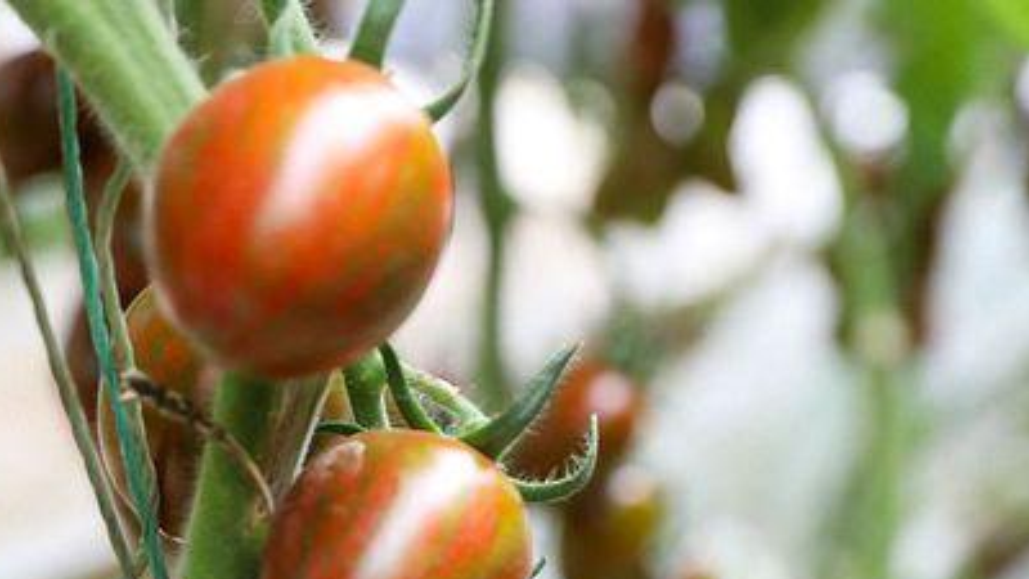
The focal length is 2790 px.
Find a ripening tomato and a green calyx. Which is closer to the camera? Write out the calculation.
Ripening tomato: at (299, 214), depth ≈ 29.4 cm
Green calyx: at (469, 418), depth ≈ 34.0 cm
Depths: 29.4 < 34.0
Answer: ripening tomato
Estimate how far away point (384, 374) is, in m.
0.336
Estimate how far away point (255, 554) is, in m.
0.320
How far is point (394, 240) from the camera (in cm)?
29.8
